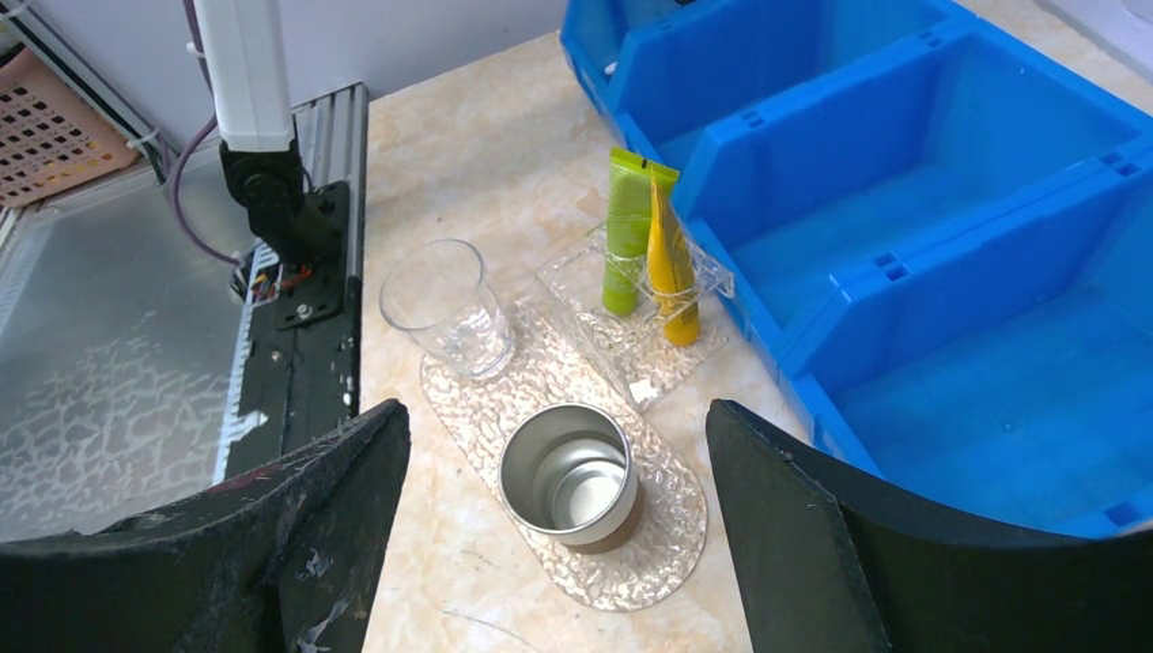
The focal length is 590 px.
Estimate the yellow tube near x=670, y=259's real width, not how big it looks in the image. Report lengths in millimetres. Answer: 29 mm
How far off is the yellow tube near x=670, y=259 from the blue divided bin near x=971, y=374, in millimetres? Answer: 213 mm
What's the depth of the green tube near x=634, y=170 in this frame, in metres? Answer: 0.364 m
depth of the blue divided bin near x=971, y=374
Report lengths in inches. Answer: 15.0 in
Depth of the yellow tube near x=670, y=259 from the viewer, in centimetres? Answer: 36.6 cm
